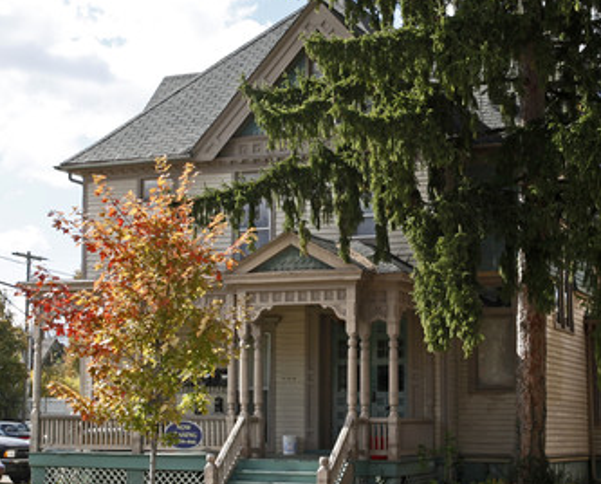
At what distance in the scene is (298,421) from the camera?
2329 centimetres

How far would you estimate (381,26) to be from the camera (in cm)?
2028

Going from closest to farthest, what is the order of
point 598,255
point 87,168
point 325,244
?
point 598,255 → point 325,244 → point 87,168

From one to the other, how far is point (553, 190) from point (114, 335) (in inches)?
318

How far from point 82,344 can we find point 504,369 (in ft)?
34.5

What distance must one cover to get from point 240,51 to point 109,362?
1527 cm

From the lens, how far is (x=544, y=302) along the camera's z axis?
18.9 m

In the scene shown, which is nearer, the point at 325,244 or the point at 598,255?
the point at 598,255

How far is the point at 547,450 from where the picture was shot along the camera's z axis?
2336cm

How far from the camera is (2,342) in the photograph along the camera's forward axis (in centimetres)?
6505

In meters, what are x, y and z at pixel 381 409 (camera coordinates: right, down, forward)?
(1.63, 3.35, 22.69)

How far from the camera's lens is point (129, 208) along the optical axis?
14.9 meters

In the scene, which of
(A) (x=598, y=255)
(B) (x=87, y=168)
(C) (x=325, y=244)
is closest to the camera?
(A) (x=598, y=255)

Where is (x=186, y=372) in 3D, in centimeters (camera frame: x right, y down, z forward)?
(-144, 167, 1454)

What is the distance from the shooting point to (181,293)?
14455 millimetres

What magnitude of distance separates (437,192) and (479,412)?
477 cm

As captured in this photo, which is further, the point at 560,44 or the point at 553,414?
the point at 553,414

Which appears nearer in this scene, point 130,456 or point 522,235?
point 522,235

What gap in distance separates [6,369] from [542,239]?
52149 mm

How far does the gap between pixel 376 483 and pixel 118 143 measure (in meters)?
10.8

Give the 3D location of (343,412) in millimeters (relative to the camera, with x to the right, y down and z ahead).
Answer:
(897, 3517, 23326)

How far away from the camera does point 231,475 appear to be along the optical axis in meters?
20.6

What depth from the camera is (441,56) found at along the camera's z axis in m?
18.5
